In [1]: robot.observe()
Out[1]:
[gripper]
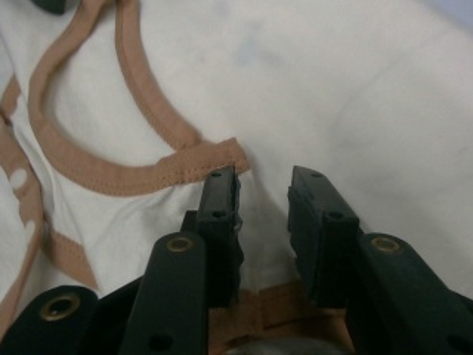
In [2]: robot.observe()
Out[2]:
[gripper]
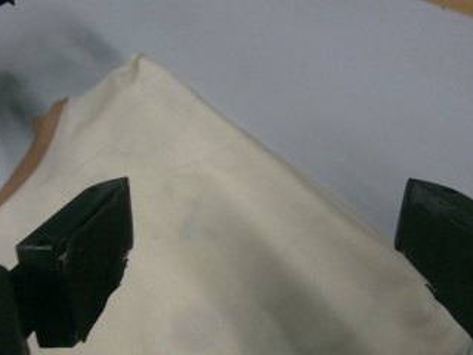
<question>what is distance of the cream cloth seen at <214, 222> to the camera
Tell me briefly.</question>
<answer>Estimated at 18.4 cm.</answer>
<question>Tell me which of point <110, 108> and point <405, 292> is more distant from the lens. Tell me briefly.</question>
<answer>It's point <110, 108>.</answer>
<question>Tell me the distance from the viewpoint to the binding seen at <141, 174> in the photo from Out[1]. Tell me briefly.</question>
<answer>Roughly 10.9 cm.</answer>
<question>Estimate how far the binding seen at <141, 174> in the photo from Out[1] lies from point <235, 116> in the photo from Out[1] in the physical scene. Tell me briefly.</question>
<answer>Close to 4.0 cm.</answer>
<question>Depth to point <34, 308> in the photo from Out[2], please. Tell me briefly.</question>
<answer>6.2 cm or so.</answer>
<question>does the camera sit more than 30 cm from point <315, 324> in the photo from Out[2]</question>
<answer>No.</answer>
